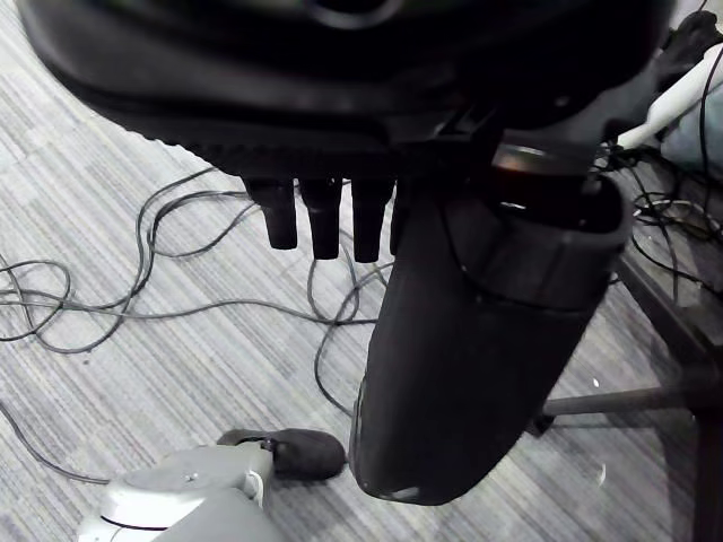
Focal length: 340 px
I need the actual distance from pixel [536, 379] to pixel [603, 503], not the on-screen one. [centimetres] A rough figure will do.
76

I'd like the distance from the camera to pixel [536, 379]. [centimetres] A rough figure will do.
8

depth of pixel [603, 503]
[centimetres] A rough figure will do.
63

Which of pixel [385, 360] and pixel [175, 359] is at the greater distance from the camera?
pixel [175, 359]

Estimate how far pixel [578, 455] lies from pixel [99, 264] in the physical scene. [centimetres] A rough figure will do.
94

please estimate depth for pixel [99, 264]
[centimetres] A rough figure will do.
61

